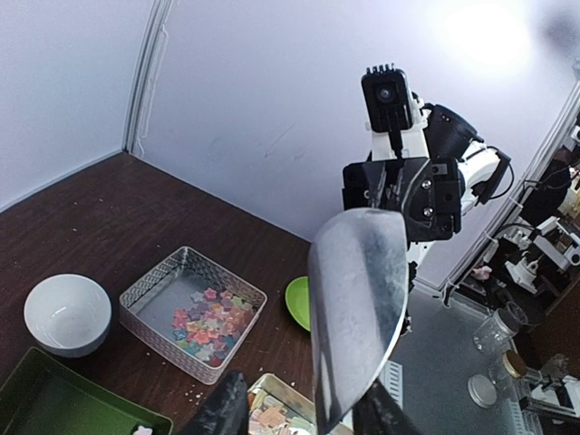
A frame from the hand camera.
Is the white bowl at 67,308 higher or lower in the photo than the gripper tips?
Higher.
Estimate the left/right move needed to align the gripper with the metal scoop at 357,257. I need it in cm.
Right by 2.1 centimetres.
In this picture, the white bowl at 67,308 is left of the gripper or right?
Left.
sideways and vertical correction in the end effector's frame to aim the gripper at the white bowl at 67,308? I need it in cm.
Left by 32.1 centimetres; down by 15.1 centimetres.
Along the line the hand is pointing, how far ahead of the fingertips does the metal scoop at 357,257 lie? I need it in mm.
Approx. 37 millimetres.
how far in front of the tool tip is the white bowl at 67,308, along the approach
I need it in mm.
Approx. 187 millimetres.
